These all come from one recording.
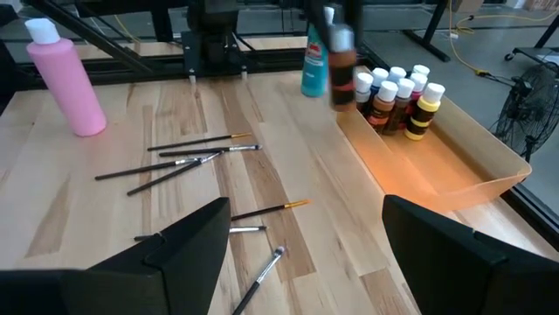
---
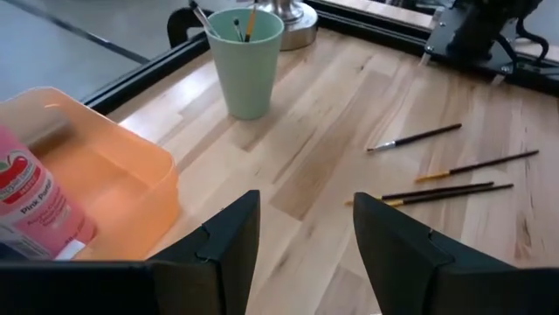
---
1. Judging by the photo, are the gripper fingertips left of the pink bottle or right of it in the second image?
right
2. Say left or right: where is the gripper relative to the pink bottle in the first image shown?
right
